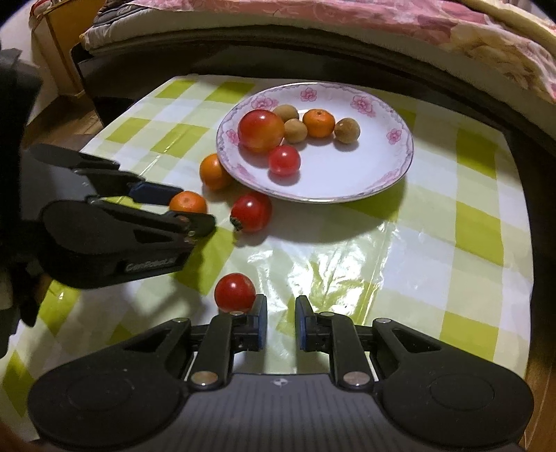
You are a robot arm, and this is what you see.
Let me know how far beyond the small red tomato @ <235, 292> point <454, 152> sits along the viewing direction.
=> 0.089 metres.
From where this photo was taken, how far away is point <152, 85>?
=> 0.456 metres.
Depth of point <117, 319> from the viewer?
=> 0.173 metres.
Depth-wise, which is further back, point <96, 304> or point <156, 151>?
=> Point <156, 151>.
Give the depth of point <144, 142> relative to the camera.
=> 0.282 metres.
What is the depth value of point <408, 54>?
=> 0.216 metres.
